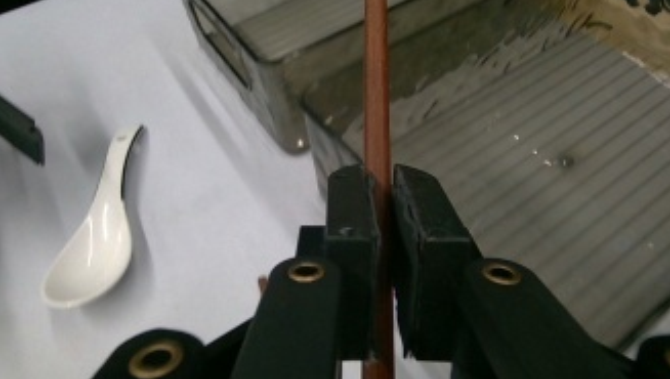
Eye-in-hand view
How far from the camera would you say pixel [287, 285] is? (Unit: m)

approx. 0.066 m

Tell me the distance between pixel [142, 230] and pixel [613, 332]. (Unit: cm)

approx. 24.9 cm

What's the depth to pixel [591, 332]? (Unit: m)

approx. 0.208 m

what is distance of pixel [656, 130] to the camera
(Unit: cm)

approx. 26.8 cm

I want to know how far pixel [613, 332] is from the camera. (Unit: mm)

approx. 206 mm

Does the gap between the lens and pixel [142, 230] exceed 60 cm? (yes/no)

no

